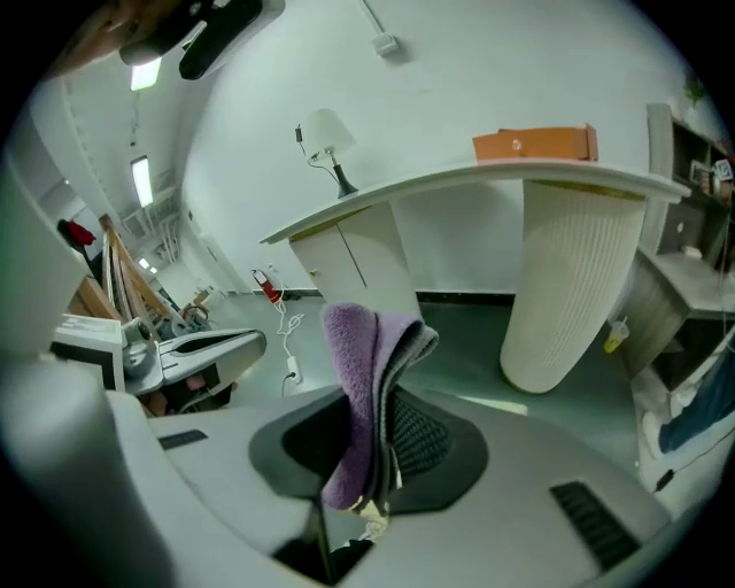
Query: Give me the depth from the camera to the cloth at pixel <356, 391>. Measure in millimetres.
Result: I'd say 90 mm.
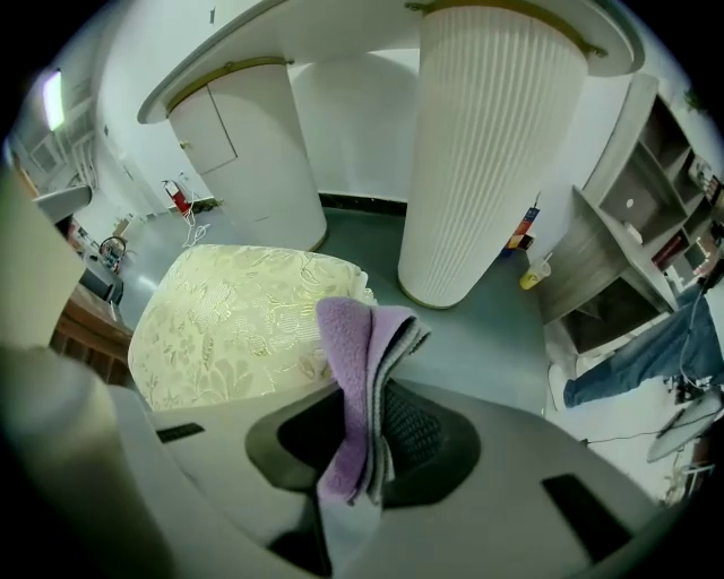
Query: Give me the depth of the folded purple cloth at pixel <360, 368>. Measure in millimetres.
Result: I'd say 92 mm.
